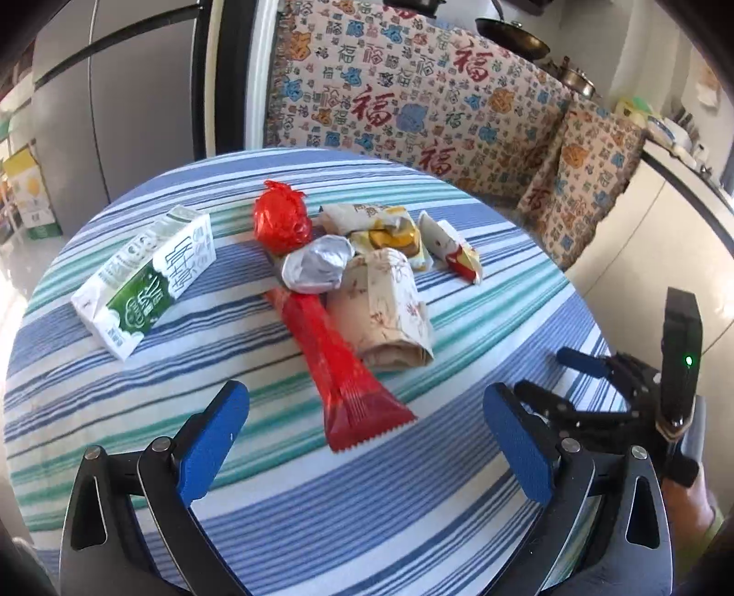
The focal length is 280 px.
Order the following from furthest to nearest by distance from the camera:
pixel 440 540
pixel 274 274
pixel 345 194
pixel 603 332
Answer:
pixel 603 332
pixel 345 194
pixel 274 274
pixel 440 540

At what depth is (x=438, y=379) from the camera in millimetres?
180

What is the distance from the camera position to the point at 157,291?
152 mm

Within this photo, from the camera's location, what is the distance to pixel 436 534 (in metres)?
0.114

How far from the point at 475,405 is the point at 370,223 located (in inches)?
6.00

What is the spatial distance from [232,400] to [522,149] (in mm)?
1050

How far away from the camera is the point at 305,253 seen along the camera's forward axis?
160 mm

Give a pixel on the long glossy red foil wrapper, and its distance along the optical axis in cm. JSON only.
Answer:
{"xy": [337, 362], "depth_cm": 13.5}

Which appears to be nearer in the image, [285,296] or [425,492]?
[425,492]

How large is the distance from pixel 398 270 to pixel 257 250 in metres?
0.123

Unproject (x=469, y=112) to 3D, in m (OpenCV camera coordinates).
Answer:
(0.318, -0.576, 0.654)

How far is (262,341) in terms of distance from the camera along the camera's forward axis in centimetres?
17.2

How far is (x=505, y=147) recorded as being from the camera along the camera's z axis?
74.6 cm

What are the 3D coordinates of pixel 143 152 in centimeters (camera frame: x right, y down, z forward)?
(-75.0, -53.0, 65.5)

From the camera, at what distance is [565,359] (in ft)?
0.682

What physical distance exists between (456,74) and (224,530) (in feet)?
3.098

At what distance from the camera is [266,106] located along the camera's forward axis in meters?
0.592

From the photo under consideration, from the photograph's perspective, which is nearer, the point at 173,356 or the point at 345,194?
the point at 173,356
